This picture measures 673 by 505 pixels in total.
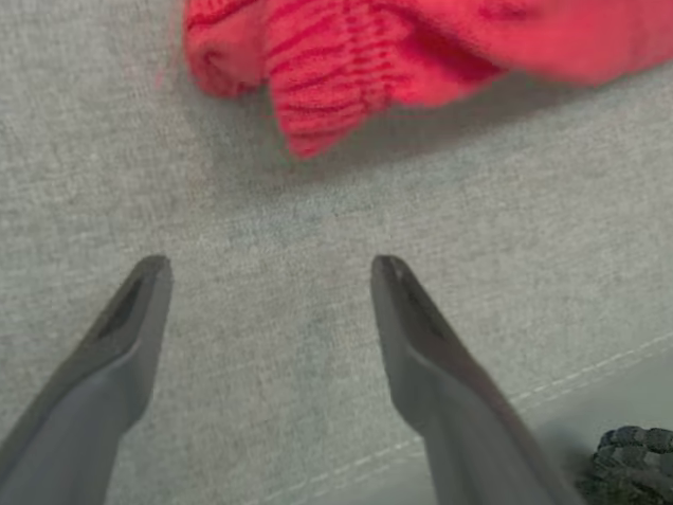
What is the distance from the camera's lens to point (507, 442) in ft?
0.229

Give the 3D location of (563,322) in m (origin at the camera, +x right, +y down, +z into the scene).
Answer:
(0.068, 0.021, 0.169)

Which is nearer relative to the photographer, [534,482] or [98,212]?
[534,482]

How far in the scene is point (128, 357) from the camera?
79 mm

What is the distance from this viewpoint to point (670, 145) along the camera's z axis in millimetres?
185

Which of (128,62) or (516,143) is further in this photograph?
(516,143)

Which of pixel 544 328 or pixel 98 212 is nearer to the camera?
pixel 98 212

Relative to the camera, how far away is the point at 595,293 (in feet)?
0.570

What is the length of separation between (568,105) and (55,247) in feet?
0.496

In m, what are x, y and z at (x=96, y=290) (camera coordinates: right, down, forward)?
(-0.054, 0.009, 0.111)

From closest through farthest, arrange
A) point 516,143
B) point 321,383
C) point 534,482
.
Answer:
1. point 534,482
2. point 321,383
3. point 516,143

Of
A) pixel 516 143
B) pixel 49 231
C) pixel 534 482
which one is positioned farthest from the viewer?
pixel 516 143

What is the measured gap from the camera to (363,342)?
5.49 inches

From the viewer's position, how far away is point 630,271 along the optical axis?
179 mm

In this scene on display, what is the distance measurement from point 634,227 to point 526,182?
45mm

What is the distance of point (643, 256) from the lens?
0.596 ft

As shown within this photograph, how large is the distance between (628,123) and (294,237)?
0.388 feet

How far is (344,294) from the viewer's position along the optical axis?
0.136m

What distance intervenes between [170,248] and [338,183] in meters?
0.046

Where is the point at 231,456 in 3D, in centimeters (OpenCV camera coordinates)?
(-2.6, 5.1, 12.7)

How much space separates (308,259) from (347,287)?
0.043 ft

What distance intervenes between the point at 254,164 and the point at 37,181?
5.1 cm

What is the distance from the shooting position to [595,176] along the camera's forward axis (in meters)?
0.171
